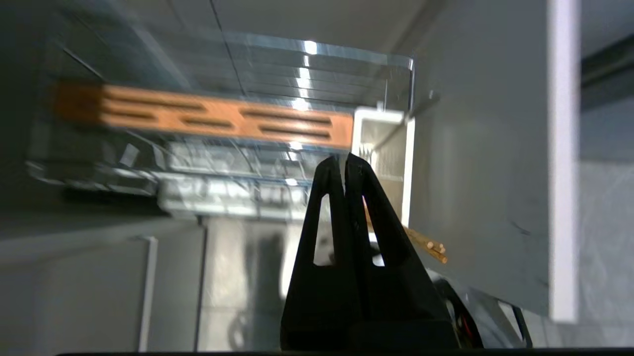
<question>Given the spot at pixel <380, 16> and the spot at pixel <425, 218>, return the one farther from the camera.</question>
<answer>spot at pixel <380, 16></answer>
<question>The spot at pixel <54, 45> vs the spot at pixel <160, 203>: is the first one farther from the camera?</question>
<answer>No</answer>
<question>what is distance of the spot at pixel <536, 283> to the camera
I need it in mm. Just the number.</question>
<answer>195</answer>
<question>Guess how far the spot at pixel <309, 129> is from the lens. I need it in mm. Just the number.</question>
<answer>405</answer>
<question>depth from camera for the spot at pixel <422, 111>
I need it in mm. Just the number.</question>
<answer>390</answer>
